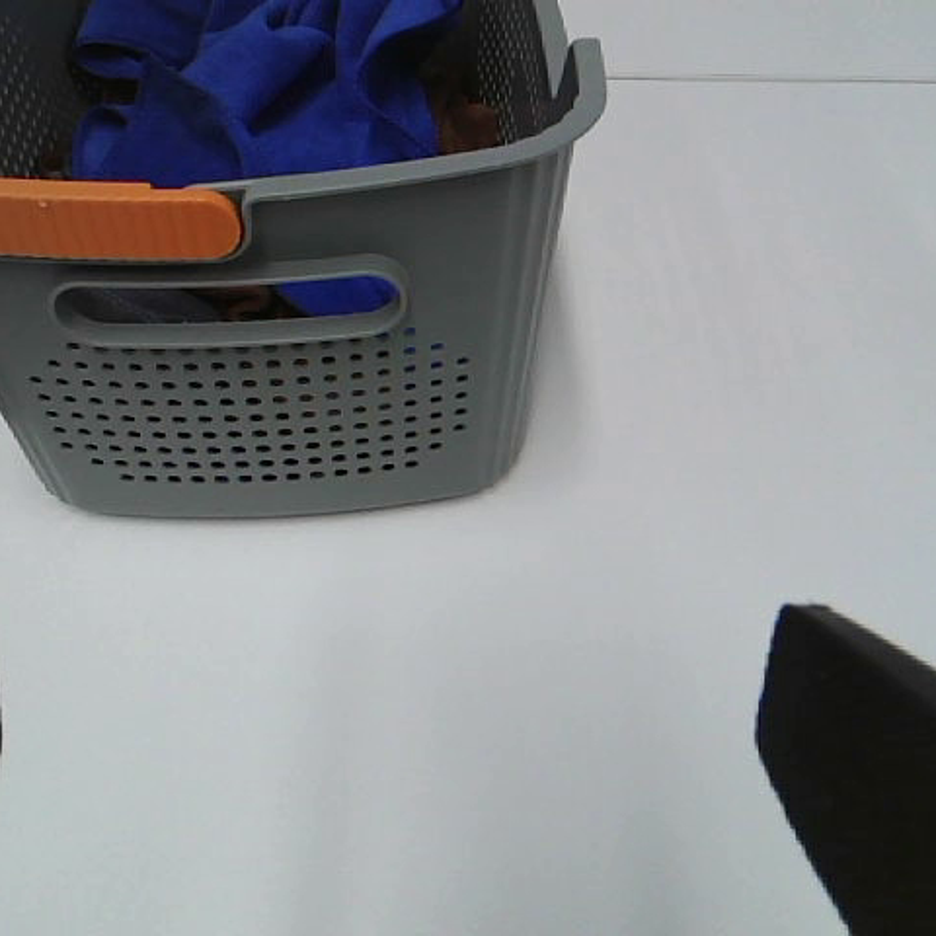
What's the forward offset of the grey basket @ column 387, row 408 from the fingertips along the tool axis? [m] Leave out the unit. 0.263
